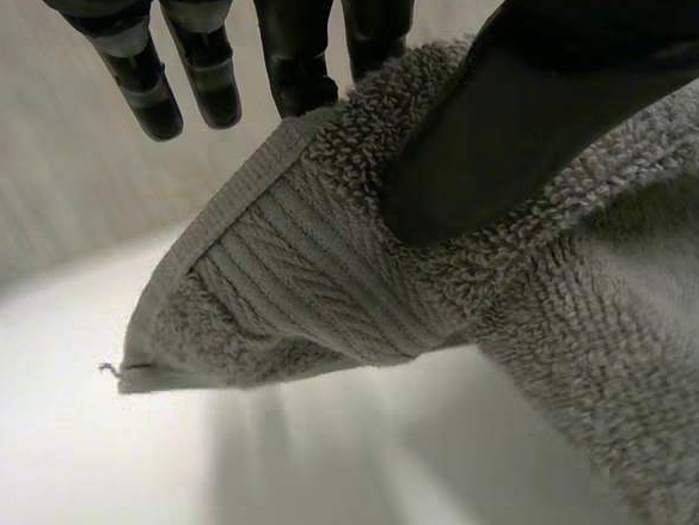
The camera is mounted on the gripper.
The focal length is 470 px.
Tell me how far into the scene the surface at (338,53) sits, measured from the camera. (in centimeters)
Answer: About 61.1 cm from the camera.
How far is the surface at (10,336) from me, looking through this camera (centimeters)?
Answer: The camera is 50.0 cm from the surface at (10,336).
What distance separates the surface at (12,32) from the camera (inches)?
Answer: That's 20.2 in.
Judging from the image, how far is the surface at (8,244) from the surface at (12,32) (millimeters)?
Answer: That's roughly 248 mm.
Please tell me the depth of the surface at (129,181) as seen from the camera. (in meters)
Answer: Depth: 0.603 m.
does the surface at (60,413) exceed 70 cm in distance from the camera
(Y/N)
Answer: N
